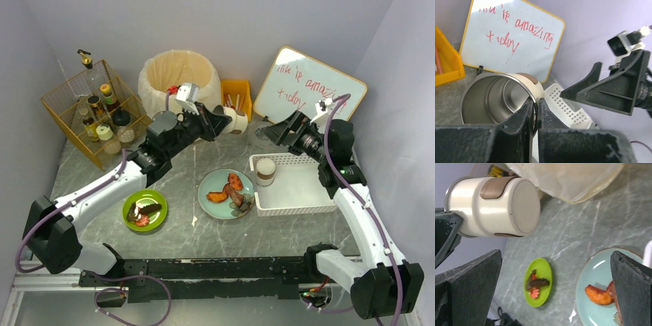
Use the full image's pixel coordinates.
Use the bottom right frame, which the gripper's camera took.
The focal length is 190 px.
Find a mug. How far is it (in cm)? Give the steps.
Pixel: (492, 206)
Opposite edges: (444, 206), (540, 206)
Apparent size = 540 - 444 = 96 px
Actual size ≈ 10.6 cm
Distance = focal length × actual size / apparent size = 190 × 10.6 / 96 = 21.0 cm
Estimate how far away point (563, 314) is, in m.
0.506
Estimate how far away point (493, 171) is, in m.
0.643
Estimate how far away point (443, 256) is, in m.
0.226
